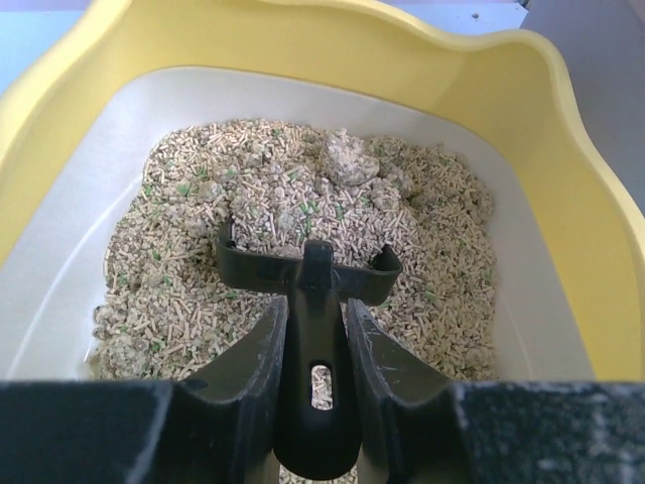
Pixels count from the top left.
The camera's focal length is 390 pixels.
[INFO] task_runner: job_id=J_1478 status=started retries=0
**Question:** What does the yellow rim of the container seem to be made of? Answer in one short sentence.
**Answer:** It seems to be made of smooth plastic.

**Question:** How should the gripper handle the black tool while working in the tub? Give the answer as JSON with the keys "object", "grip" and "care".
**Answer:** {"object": "black tool", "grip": "hold the handle firmly between the two fingers", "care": "move slowly and keep it level so that nothing spills over the rim"}

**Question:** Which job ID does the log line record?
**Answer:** J_1478

**Question:** which one is more distant the litter box @ (564, 131) or the scoop @ (307, 272)
**Answer:** litter box

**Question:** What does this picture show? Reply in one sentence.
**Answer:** A gripper is holding a black tool by its handle over a yellow-and-white tub filled with pale pellets that have some green bits and clumps among them.

